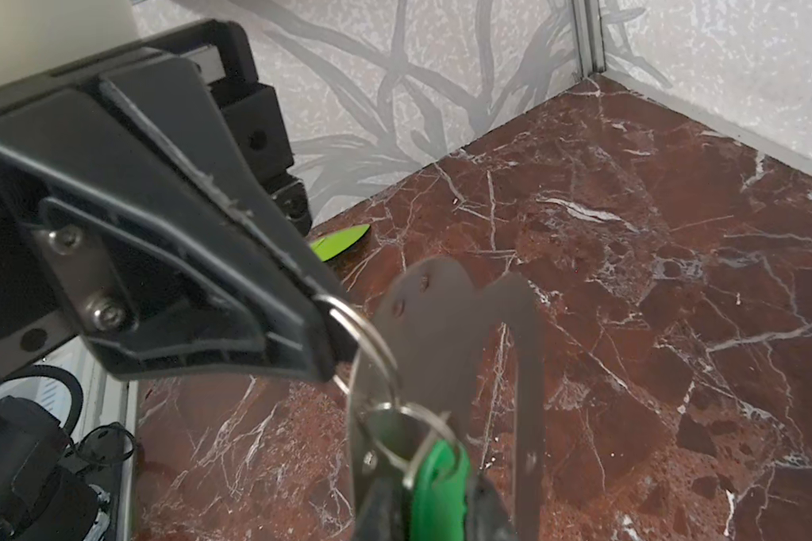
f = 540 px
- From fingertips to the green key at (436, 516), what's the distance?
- 10 mm
